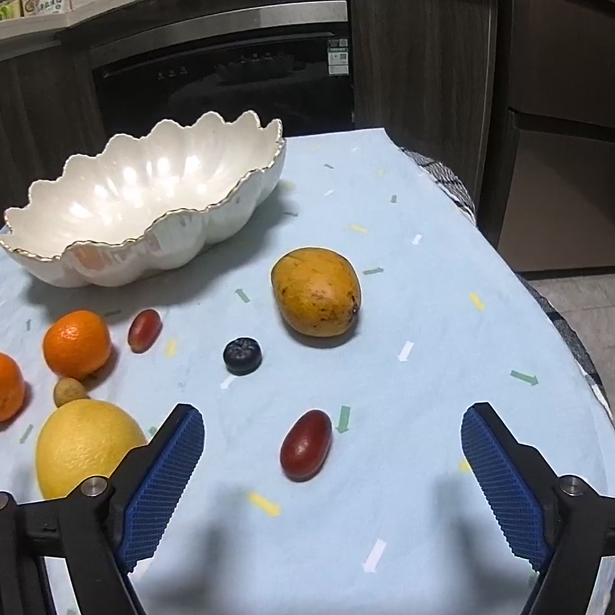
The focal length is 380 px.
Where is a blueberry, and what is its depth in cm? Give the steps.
Location: (242, 355)
Opposite edges: (225, 362), (261, 349)
Size in pixels = sqrt((261 - 225)**2 + (362 - 349)**2) = 38 px
Actual size ~ 2.1 cm
Depth = focal length * actual size / size in pixels = 380 * 2.1 / 38 = 21.0 cm
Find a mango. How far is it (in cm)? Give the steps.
Location: (316, 291)
Opposite edges: (273, 292), (360, 292)
Size in pixels = 360 - 273 = 87 px
Actual size ~ 4.9 cm
Depth = focal length * actual size / size in pixels = 380 * 4.9 / 87 = 21.4 cm
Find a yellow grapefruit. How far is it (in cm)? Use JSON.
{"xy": [86, 450], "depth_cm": 11.5}
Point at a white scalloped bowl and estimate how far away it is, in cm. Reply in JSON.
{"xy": [142, 200], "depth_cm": 37.9}
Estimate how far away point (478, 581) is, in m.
0.109
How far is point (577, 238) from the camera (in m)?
0.898
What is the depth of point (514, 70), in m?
0.643
